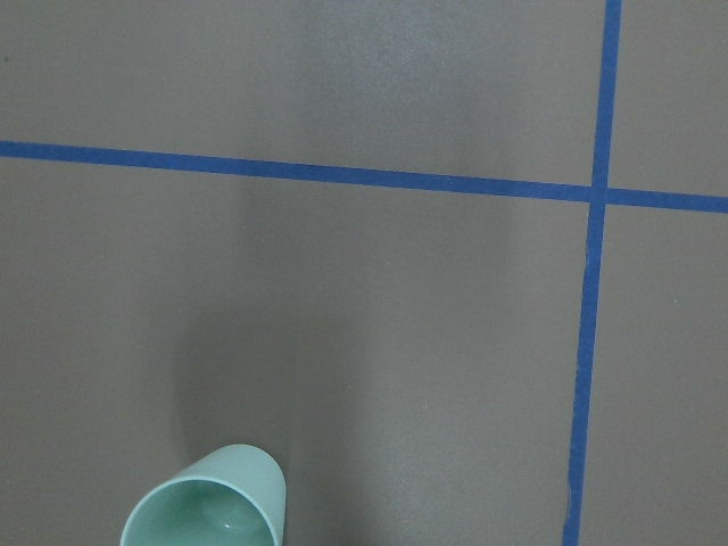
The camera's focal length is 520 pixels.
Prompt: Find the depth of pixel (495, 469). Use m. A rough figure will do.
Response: 0.33 metres

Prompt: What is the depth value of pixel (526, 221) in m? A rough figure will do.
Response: 0.33 metres

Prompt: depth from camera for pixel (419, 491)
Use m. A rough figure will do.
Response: 0.33 metres

